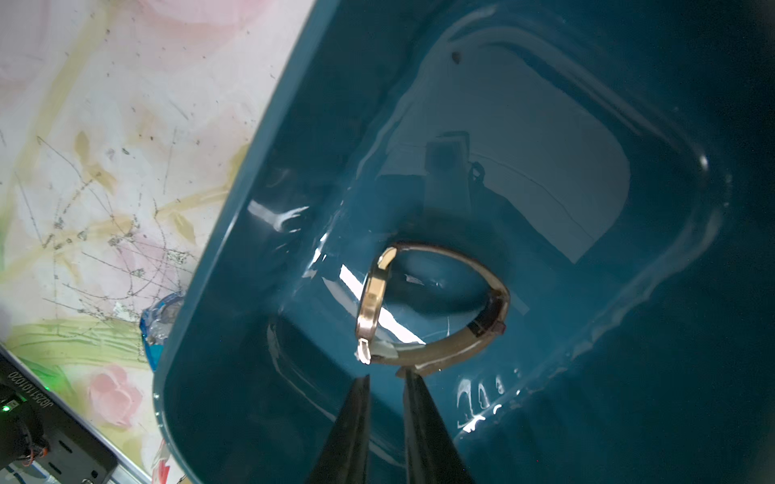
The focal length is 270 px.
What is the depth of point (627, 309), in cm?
12.3
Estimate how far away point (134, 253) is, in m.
0.185
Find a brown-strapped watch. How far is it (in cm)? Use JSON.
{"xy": [432, 357], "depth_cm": 12.8}
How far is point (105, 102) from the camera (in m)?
0.160
